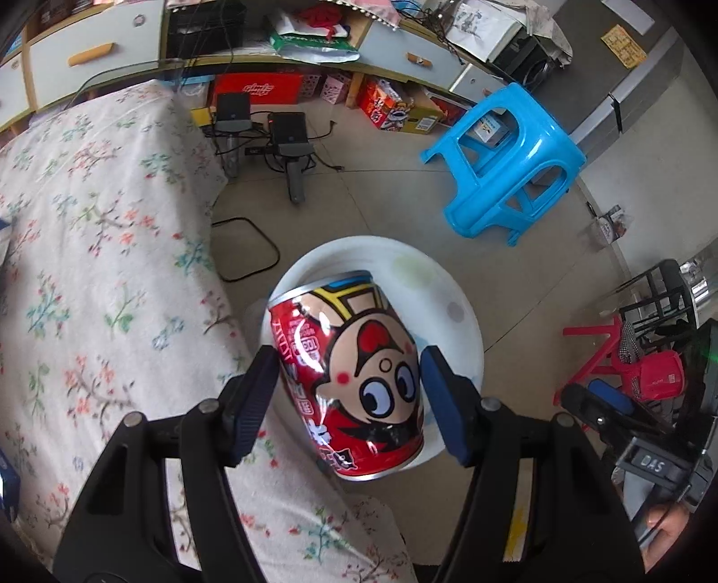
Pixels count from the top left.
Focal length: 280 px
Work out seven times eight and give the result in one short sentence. Seven times eight is fifty-six.
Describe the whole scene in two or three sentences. A black two-fingered gripper holds a shiny can with a cartoon face above a round white container on a tiled floor. Flower-patterned fabric covers the left side, and plastic stools stand to the right. Drawers, boxes and cables line the far side of the room.
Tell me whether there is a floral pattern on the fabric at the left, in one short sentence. Yes, the fabric at the left has a floral pattern.
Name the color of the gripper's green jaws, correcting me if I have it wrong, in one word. Black
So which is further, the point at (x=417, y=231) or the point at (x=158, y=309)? point at (x=417, y=231)
